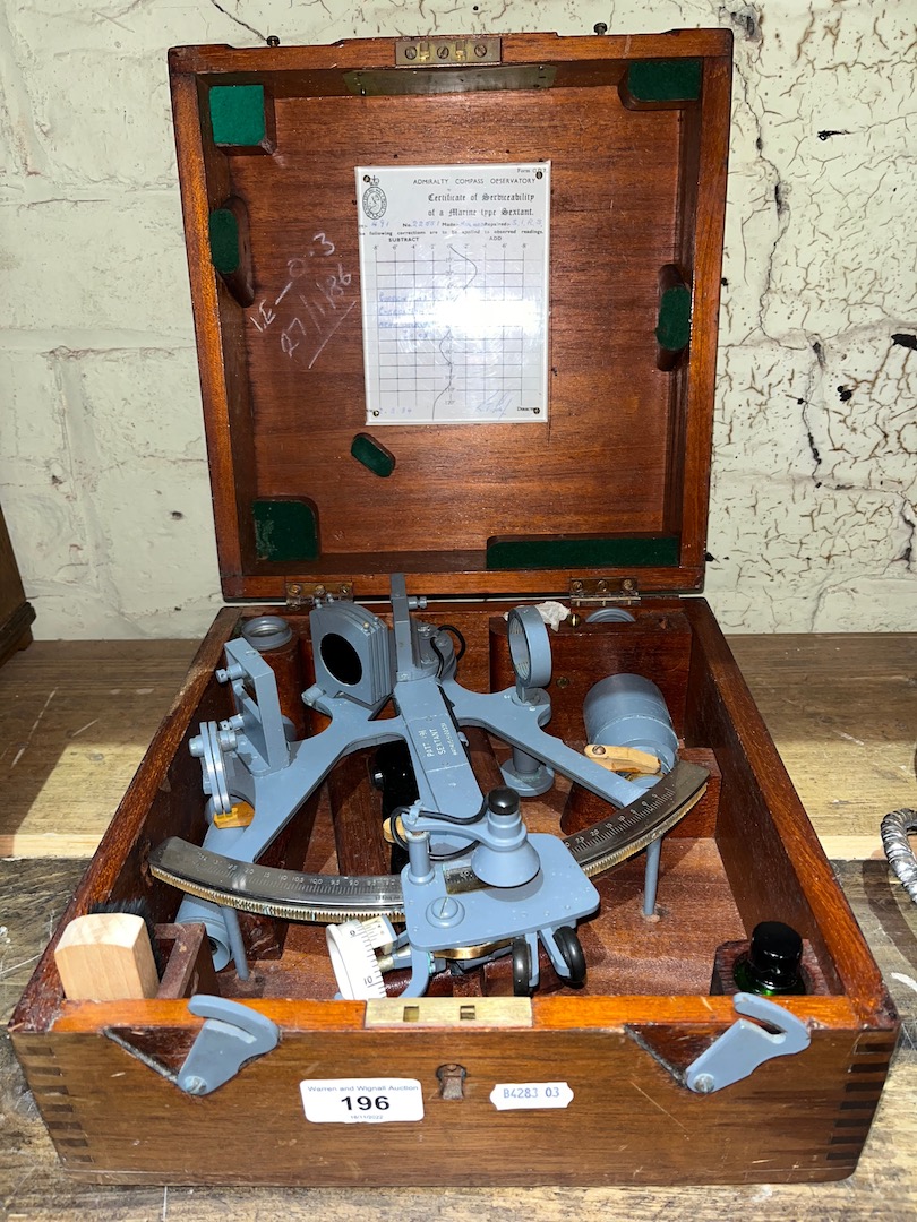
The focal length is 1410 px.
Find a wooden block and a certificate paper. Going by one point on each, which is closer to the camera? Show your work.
Wooden block: at (106, 958), depth ≈ 50.2 cm
Certificate paper: at (454, 293), depth ≈ 73.1 cm
Depths: 50.2 < 73.1
Closer: wooden block
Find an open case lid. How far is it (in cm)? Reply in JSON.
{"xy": [596, 289], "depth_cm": 72.8}
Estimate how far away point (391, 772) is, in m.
0.680
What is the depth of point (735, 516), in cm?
80.7
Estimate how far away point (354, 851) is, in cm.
65.8
